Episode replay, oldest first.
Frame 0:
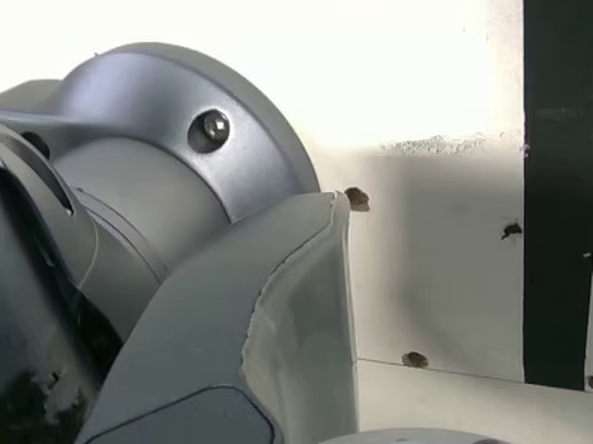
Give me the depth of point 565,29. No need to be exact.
Approximately 14 cm.

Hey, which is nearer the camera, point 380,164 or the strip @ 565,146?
Closer: the strip @ 565,146

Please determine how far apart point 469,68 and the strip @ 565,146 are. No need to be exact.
roughly 3 cm

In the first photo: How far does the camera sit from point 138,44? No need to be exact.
I'd say 19 cm.

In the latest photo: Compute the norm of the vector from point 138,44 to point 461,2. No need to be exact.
Around 10 cm.

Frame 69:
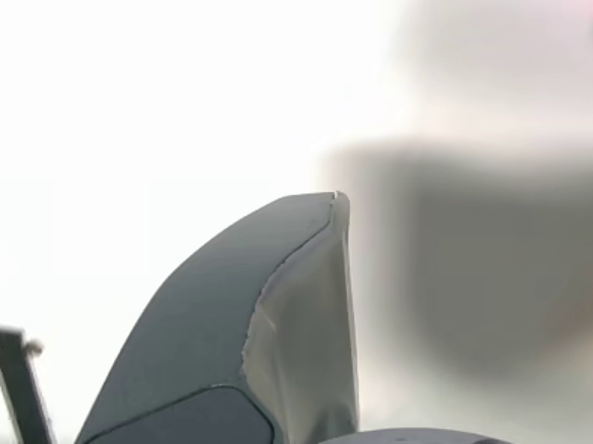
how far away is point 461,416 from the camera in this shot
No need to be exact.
It's 25 cm away.

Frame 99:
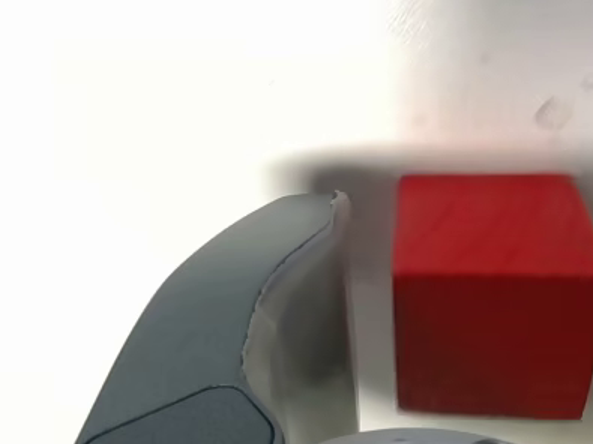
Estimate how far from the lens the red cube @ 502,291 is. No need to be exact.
About 10 cm from the camera.

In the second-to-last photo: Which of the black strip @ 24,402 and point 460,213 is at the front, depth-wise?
Looks like point 460,213.

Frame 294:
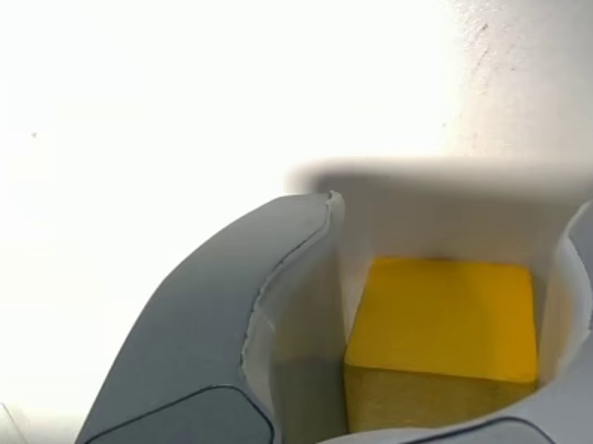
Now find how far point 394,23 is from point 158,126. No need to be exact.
About 6 cm, straight-line.

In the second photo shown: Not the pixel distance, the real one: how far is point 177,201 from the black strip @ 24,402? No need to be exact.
Looks like 15 cm.

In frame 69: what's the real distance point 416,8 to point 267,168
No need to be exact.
Just about 8 cm.

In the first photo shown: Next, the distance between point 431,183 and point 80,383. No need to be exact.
Straight line: 11 cm.

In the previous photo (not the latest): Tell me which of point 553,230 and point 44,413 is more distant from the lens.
That's point 44,413.

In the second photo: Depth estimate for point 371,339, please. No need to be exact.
Close to 24 cm.

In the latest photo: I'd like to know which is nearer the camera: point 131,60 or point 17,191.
Point 131,60 is closer to the camera.

